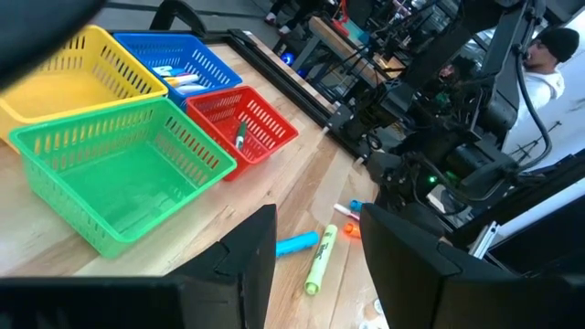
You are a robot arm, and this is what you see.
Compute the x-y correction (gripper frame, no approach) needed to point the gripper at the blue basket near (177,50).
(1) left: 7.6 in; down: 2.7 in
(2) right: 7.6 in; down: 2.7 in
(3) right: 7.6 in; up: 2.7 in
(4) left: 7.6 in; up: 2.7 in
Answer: 4
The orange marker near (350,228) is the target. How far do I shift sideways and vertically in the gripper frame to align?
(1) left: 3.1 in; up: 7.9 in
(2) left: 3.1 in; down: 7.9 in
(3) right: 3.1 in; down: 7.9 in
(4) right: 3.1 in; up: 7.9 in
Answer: 3
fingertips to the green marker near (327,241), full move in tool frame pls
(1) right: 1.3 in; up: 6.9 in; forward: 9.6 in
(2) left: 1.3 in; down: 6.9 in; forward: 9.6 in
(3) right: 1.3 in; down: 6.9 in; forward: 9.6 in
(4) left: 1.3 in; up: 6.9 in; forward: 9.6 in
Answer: 3
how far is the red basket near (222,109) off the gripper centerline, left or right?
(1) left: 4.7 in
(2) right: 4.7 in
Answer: 1
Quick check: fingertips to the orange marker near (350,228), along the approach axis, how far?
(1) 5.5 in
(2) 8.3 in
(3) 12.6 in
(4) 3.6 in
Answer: 3
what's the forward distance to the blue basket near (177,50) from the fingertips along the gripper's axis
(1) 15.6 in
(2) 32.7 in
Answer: 1
